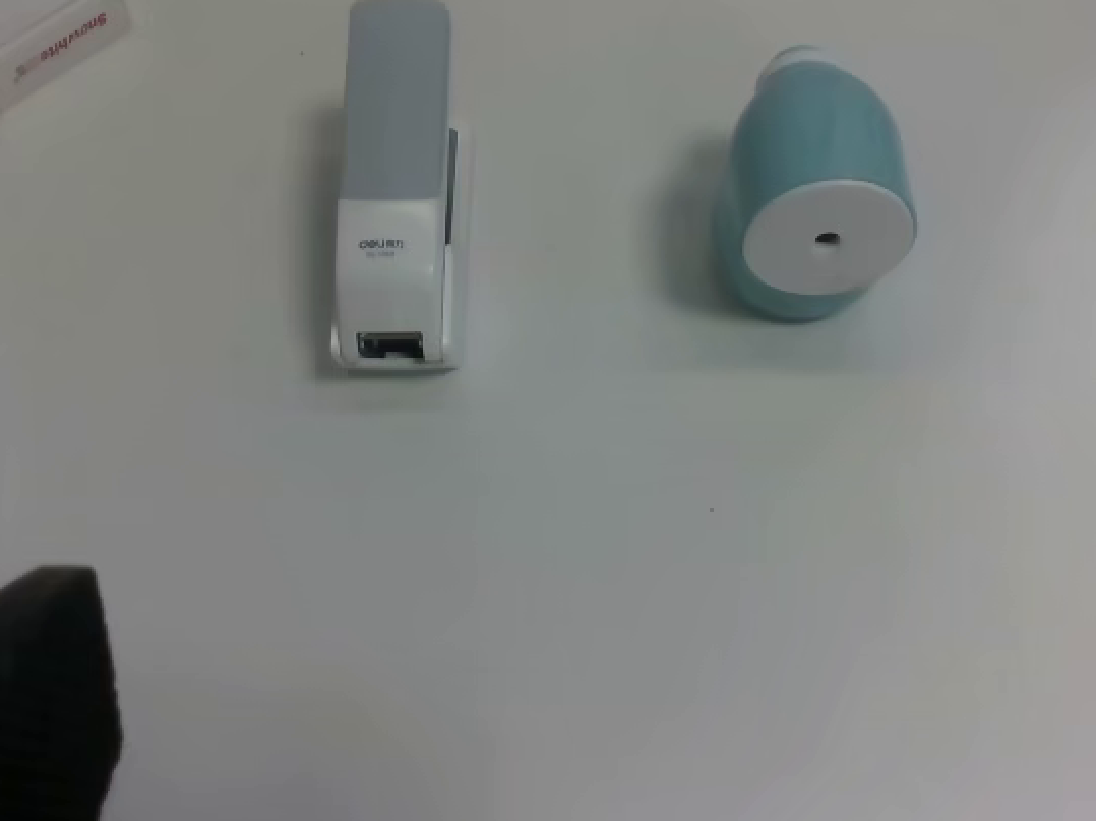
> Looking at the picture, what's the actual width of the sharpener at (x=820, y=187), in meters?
My estimate is 0.068 m.
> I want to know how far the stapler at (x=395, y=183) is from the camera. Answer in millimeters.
431 mm or so.
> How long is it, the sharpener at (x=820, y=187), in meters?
0.099 m, roughly.
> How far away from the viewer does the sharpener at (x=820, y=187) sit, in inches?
Depth: 15.7 in.
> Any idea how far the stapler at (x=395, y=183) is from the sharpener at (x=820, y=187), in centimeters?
roughly 14.7 cm
